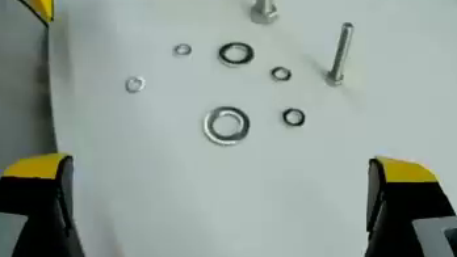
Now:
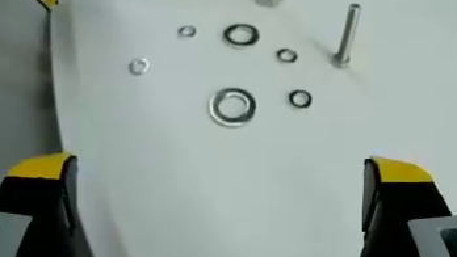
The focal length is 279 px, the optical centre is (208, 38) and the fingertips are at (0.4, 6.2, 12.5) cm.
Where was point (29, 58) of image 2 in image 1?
[28, 73]
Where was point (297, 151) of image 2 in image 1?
[290, 168]
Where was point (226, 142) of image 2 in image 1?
[221, 160]
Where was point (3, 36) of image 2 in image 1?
[1, 50]
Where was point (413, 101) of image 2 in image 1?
[405, 117]
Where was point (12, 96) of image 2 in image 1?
[11, 111]
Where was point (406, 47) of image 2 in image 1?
[399, 64]
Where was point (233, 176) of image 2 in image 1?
[227, 193]
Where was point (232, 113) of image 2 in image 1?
[226, 131]
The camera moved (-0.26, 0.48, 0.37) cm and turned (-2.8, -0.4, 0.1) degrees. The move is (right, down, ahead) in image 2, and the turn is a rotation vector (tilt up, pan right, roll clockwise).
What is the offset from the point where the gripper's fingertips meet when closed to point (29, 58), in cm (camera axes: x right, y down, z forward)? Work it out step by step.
Match in image 1: (28, 73)
Lens distortion: too large to triangulate
Depth by eye ≈ 25.5 cm
Right of the camera ≈ -19.1 cm
Down from the camera ≈ 2.1 cm
Offset = (right, down, depth) - fingertips = (-19.1, 2.1, 25.5) - (0.4, 6.2, 12.5) = (-19.5, -4.1, 13.0) cm
Between the fingers? no
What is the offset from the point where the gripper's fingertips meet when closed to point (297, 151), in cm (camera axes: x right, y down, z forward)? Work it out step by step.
Match in image 1: (290, 168)
Lens distortion: too large to triangulate
Depth by eye ≈ 17.1 cm
Right of the camera ≈ 6.0 cm
Down from the camera ≈ 7.6 cm
Offset = (right, down, depth) - fingertips = (6.0, 7.6, 17.1) - (0.4, 6.2, 12.5) = (5.6, 1.4, 4.6) cm
Between the fingers? no
